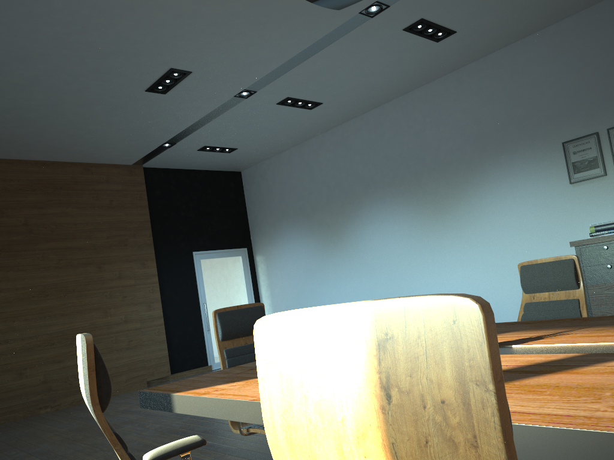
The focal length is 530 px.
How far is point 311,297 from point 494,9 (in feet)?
17.8

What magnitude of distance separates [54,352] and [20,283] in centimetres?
112

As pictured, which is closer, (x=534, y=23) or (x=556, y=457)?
(x=556, y=457)

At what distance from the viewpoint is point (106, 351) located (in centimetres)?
825

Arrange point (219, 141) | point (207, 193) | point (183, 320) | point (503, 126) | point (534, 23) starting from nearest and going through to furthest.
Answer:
point (534, 23) → point (503, 126) → point (219, 141) → point (183, 320) → point (207, 193)

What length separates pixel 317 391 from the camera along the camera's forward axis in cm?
71

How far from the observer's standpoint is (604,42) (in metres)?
5.66

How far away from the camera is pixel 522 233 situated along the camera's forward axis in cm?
647

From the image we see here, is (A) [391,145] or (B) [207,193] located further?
(B) [207,193]

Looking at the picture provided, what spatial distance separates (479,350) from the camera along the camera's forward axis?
0.53m

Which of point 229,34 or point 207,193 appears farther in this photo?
point 207,193

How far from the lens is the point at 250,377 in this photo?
2.43m

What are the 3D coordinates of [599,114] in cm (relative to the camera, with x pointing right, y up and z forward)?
(316, 151, 575)

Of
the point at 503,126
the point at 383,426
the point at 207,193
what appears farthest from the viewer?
the point at 207,193

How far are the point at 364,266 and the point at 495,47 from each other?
360 cm

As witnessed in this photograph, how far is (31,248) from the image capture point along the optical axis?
7.77 m

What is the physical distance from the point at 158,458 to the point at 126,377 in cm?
708

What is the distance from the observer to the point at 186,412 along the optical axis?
2207 millimetres

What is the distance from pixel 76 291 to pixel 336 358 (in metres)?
8.22

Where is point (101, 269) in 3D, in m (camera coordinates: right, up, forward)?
(-3.25, -0.24, 8.40)

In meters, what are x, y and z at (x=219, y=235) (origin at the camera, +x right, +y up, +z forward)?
(-1.66, 0.36, 10.07)

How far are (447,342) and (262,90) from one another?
256 inches

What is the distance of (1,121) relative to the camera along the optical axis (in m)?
6.38
